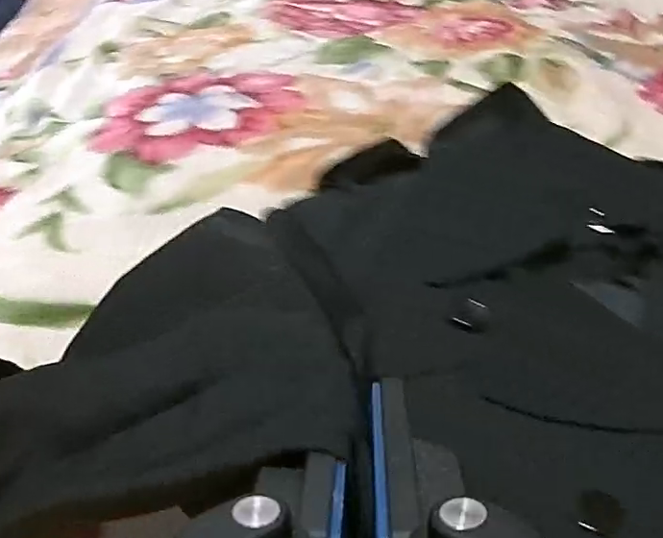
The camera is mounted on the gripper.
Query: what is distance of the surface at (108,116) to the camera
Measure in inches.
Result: 21 inches
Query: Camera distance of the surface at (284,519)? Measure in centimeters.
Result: 8 centimeters
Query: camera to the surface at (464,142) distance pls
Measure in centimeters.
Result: 41 centimeters
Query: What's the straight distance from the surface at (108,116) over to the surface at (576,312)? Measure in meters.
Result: 0.46 meters
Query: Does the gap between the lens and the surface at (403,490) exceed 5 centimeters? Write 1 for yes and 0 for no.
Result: 1
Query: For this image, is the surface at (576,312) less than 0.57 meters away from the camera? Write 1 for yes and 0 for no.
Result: 1
